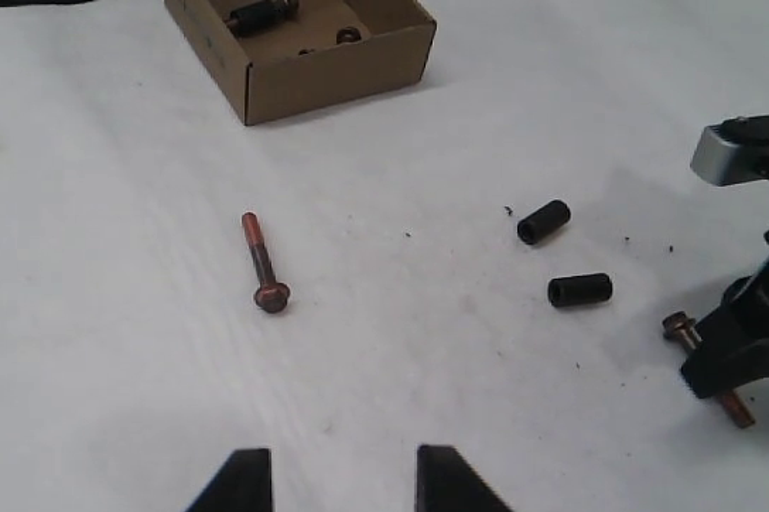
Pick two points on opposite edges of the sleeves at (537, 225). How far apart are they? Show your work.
True size ≈ 3.9 cm
Endpoints: (519, 238), (567, 206)
Size in pixels = √((567 - 519)² + (238 - 206)²) = 58 px
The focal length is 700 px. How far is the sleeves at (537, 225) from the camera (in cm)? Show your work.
Depth = focal length × true size / size in pixels = 700 × 3.9 / 58 = 47.1 cm
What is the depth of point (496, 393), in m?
0.38
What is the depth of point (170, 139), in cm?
45.9
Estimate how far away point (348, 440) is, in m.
0.35
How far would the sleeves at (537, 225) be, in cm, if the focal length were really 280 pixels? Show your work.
Depth = focal length × true size / size in pixels = 280 × 3.9 / 58 = 18.8 cm
